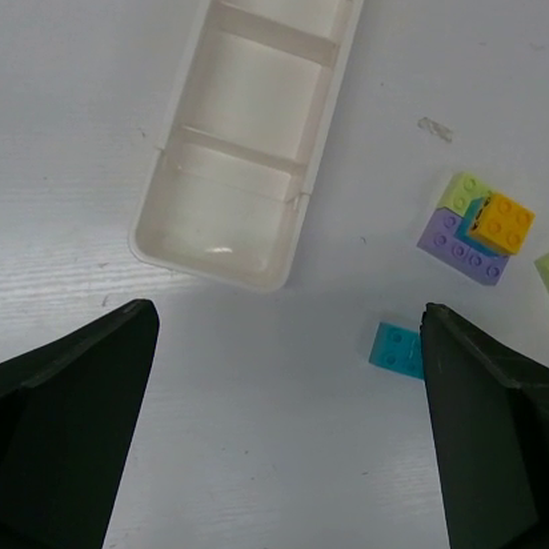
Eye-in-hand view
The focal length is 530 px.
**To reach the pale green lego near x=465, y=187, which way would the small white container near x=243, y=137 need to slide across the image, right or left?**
right

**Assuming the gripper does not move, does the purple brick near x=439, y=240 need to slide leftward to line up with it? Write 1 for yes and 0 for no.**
1

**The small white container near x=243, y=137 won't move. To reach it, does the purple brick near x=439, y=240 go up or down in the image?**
up

